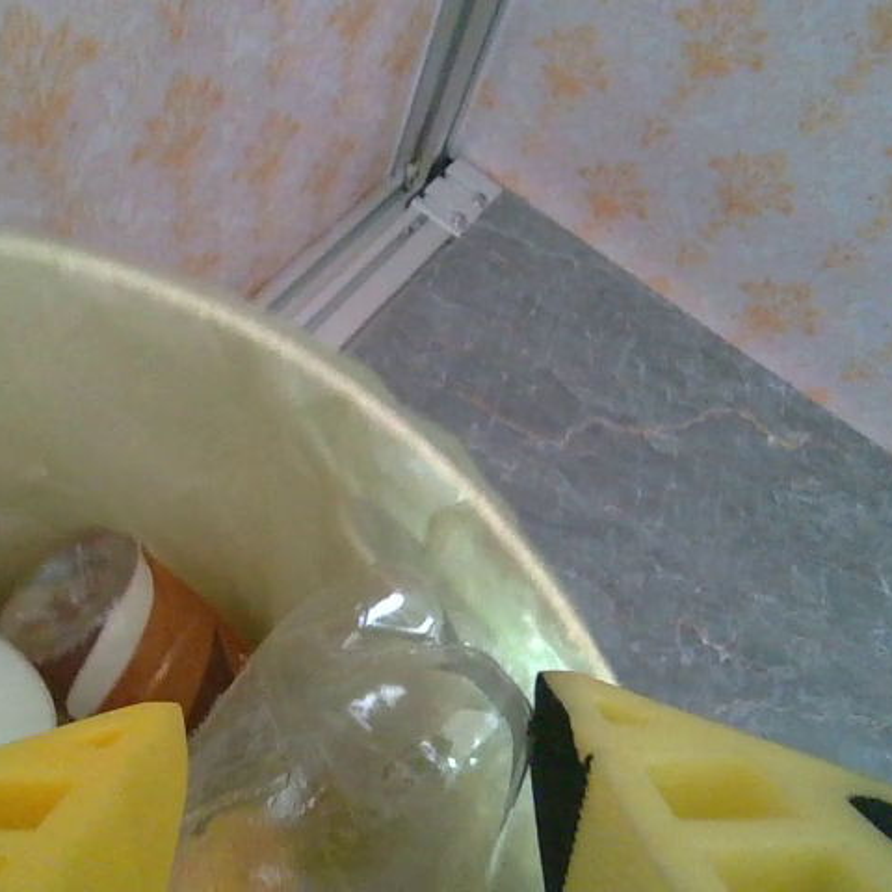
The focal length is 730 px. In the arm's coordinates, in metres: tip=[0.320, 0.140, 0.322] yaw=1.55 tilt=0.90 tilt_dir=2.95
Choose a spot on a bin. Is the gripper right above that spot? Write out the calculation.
Bin: pixel (314, 419)
Spot straight below the gripper: (228, 764)
Gap right in the picture ≈ -0.001 m
Gap up in the picture ≈ 0.056 m
Picture right, in the arm's axes = (cos(yaw), sin(yaw)) = (cos(1.55), sin(1.55)) = (0.021, 1.000)
Picture up, in the arm's axes = (-sin(yaw), cos(yaw)) = (-1.000, 0.021)
Move = gap right × picture right + gap up × picture up = -0.001 × (0.021, 1.000) + 0.056 × (-1.000, 0.021) = (-0.056, 0.000) m
Target = tip + move = (0.320, 0.140) + (-0.056, 0.000) = (0.264, 0.140) m
Distance to move = √((-0.056)² + 0.000²) = 0.056 m
Lined up (within 0.02 m)? 0.056 ≥ 0.02, so no
